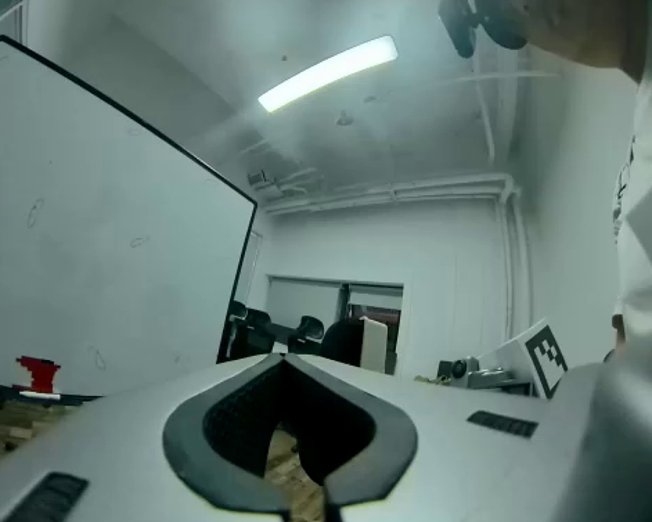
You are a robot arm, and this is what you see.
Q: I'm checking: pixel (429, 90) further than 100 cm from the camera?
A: yep
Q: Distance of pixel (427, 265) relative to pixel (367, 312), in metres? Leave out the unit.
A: 0.884
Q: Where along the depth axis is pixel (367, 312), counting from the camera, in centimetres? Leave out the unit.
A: 259.0
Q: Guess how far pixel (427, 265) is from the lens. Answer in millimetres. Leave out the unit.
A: 2330
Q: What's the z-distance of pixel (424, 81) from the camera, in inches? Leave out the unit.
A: 60.0
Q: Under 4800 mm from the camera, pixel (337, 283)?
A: yep
